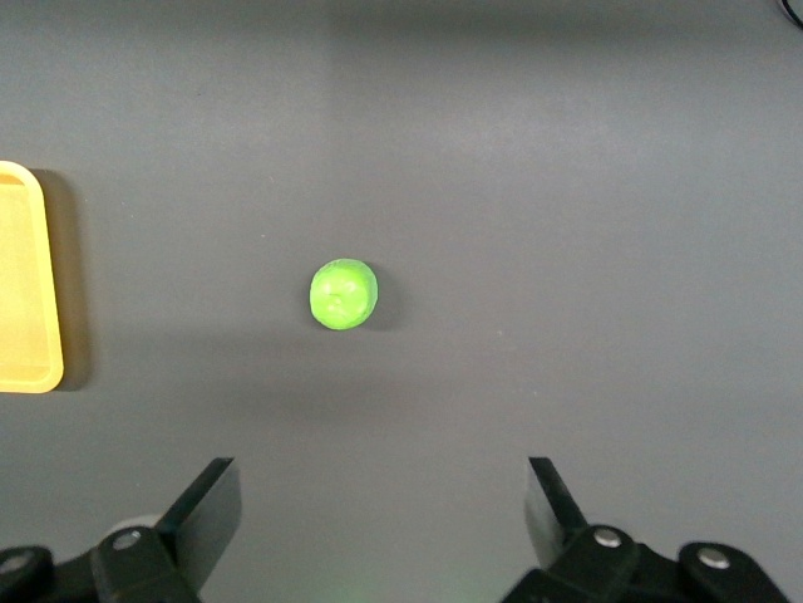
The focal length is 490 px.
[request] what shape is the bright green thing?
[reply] it's round, like a small ball or apple.
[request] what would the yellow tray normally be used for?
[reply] holding or carrying small items
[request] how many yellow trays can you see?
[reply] just one
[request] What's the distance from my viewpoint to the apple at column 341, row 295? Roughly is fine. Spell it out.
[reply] four hundred ninety-one millimetres
